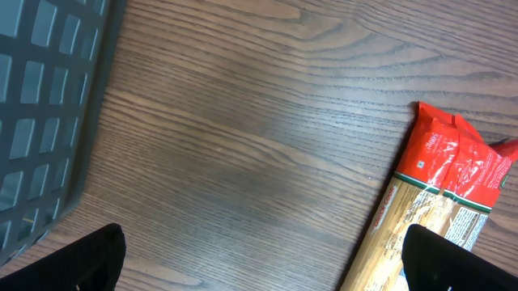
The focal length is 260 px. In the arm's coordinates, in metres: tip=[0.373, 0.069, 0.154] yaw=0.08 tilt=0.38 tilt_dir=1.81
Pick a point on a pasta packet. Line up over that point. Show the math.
Pasta packet: pixel (441, 201)
Where the gripper would land: (269, 168)
Offset right in the picture ≈ 0.146 m
Offset up in the picture ≈ -0.021 m
Picture right, in the arm's axes = (cos(yaw), sin(yaw)) = (cos(0.08), sin(0.08)) = (0.997, 0.080)
Picture up, in the arm's axes = (-sin(yaw), cos(yaw)) = (-0.080, 0.997)
Move = offset right · picture right + offset up · picture up = 0.146 · (0.997, 0.080) + (-0.021) · (-0.080, 0.997) = (0.147, -0.009) m
Target = tip + move = (0.373, 0.069) + (0.147, -0.009) = (0.520, 0.060) m
Length of the move = √(0.147² + (-0.009)²) = 0.147 m
Lined up to begin with (within 0.02 m)? 0.147 ≥ 0.02, so no
